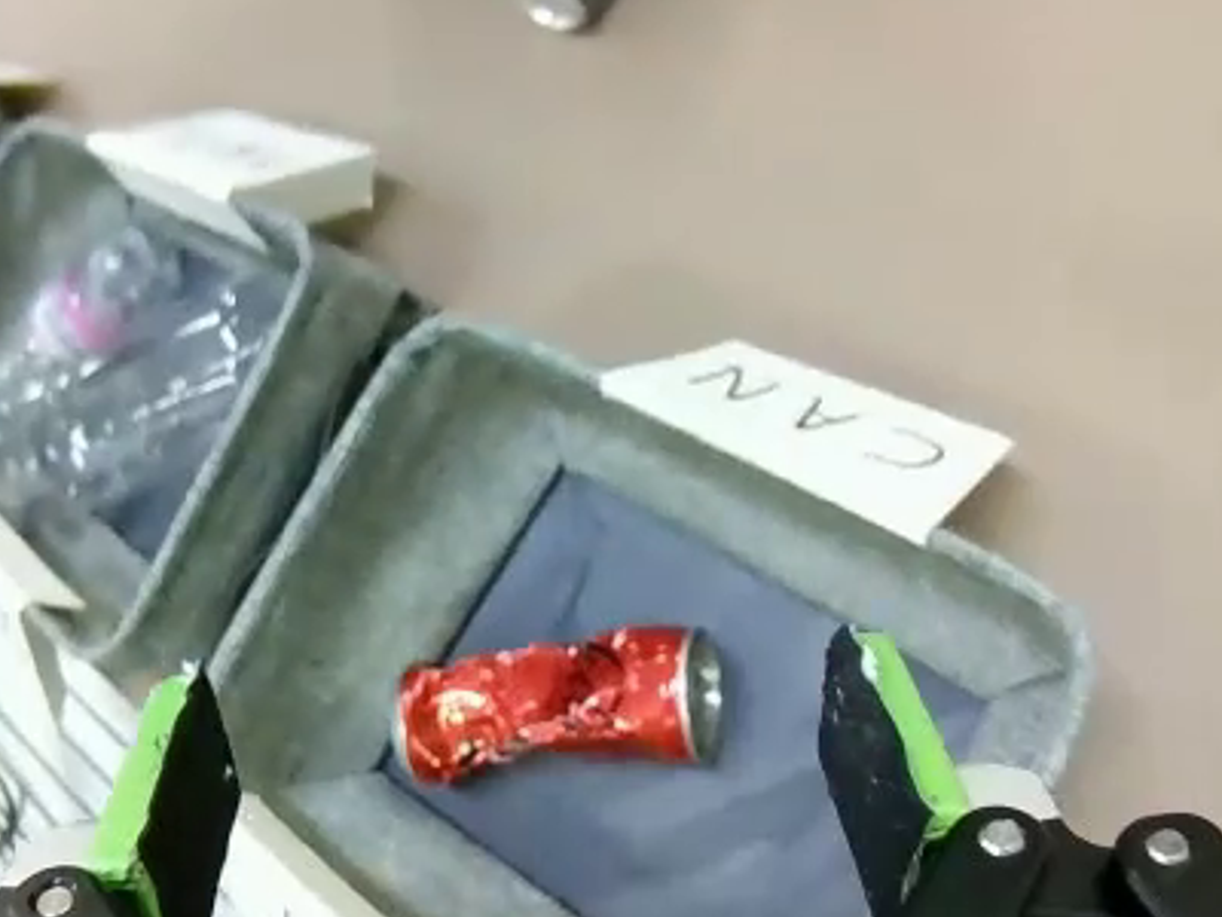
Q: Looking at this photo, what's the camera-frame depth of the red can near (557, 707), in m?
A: 0.419 meters
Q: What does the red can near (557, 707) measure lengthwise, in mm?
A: 128 millimeters
